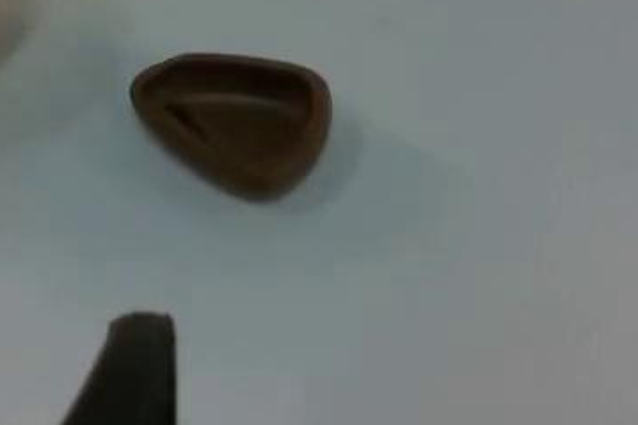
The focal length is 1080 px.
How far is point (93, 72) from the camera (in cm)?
54.5
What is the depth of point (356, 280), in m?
0.457
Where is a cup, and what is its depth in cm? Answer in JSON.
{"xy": [233, 120], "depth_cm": 50.7}
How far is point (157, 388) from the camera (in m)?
0.098
